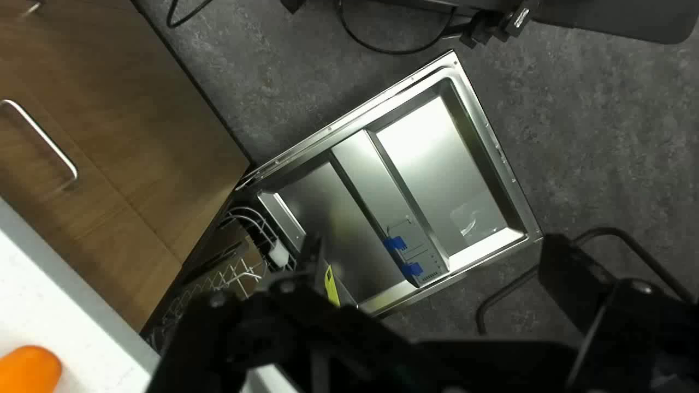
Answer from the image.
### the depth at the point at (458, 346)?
Around 9.5 cm.

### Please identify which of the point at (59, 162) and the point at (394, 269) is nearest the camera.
The point at (59, 162).

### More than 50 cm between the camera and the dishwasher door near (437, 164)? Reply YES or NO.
YES.

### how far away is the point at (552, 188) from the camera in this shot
Around 130.7 cm.

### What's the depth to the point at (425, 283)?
Around 114.2 cm.

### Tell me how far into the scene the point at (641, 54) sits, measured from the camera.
Around 117.1 cm.

